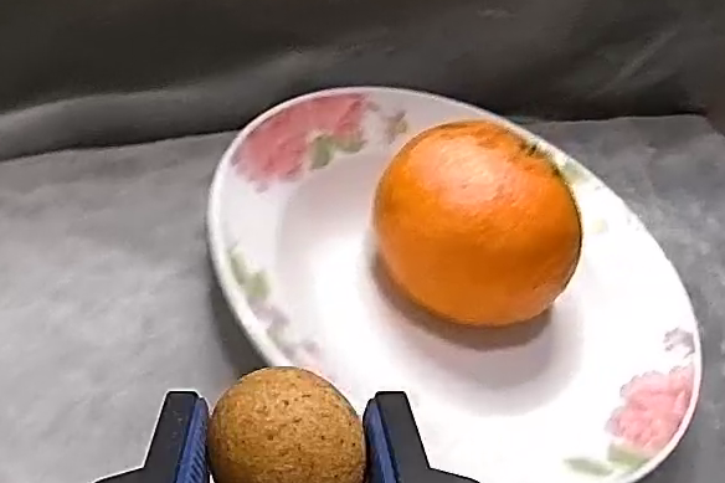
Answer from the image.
If this photo were rotated 180 degrees, which side of the small brown round fruit near (284, 437) would the large orange near (477, 225) be on: left or right?
Answer:
left
If the white floral plate near (574, 404) were pushed to the right in the image, would it end up nearer the photo's centre?
Answer:
no
With y measured upward from the image's bottom edge, is the y of the small brown round fruit near (284, 437) greater than the y of the large orange near (477, 225)?
Answer:
no
Would the large orange near (477, 225) need a longer hook than the small brown round fruit near (284, 437) to pull it in to the camera?
Answer:
yes
Assuming identical actual sizes, which would cover fewer pixels: the small brown round fruit near (284, 437) or the large orange near (477, 225)?
Answer:
the large orange
